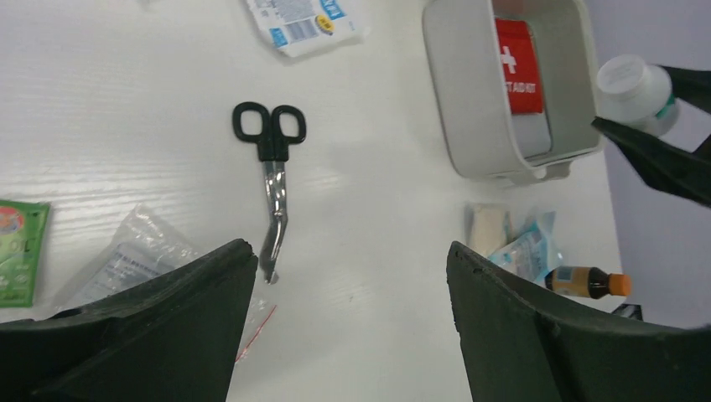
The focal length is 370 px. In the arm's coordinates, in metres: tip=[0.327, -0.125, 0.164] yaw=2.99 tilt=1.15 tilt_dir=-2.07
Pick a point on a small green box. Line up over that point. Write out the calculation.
Small green box: pixel (23, 217)
Where the gripper would land: (233, 250)
Error right in the image ≈ -0.118 m
Error up in the image ≈ 0.015 m
Image right, in the arm's axes = (cos(yaw), sin(yaw)) = (cos(2.99), sin(2.99)) = (-0.989, 0.151)
Image up, in the arm's axes = (-sin(yaw), cos(yaw)) = (-0.151, -0.989)
Move = error right * image right + error up * image up = -0.118 * (-0.989, 0.151) + 0.015 * (-0.151, -0.989) = (0.114, -0.033) m
Target = tip + move = (0.327, -0.125) + (0.114, -0.033) = (0.441, -0.158) m
Distance to move = sqrt(0.114^2 + (-0.033)^2) = 0.119 m
Lined up before the move (within 0.02 m)? 0.119 >= 0.02, so no
